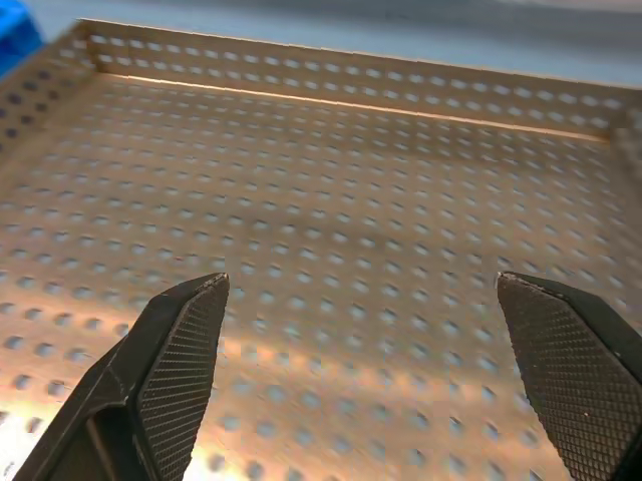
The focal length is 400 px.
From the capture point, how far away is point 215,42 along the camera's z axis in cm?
29.2

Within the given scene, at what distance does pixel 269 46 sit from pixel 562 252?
246 millimetres

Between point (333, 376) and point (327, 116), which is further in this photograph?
point (327, 116)

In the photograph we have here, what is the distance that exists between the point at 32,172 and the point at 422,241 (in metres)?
0.259

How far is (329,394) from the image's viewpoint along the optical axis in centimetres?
18.4

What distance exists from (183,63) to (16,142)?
129 millimetres

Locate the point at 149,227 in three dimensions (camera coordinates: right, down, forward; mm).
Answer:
(-102, -7, 242)

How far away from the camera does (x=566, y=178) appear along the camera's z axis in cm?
28.8

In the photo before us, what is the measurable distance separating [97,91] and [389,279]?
0.271m

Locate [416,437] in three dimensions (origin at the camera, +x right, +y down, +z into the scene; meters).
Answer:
(0.044, 0.088, 0.175)

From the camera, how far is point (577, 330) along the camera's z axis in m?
0.072

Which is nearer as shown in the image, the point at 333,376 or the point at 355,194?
the point at 333,376

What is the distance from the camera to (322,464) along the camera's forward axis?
0.540 feet

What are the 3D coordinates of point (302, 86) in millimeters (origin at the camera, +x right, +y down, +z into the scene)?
(-11, -121, 311)

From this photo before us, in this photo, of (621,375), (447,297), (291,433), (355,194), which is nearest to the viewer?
(621,375)

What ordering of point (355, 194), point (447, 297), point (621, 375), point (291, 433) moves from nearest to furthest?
point (621, 375) → point (291, 433) → point (447, 297) → point (355, 194)

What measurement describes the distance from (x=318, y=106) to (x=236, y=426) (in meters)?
0.244

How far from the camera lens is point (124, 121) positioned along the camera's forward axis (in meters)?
0.301

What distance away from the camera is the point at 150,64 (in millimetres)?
311

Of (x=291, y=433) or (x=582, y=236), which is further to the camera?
(x=582, y=236)

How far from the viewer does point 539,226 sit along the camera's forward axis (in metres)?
0.260

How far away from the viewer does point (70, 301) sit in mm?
205

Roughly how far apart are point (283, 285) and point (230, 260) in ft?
0.117
